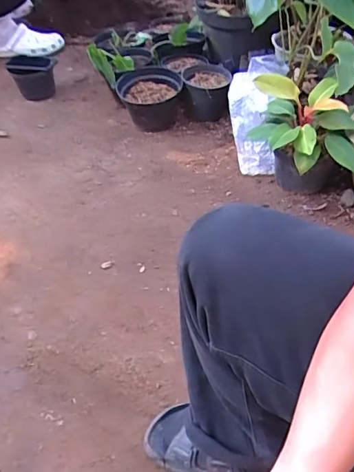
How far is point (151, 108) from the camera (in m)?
1.223
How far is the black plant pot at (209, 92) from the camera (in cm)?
129.4
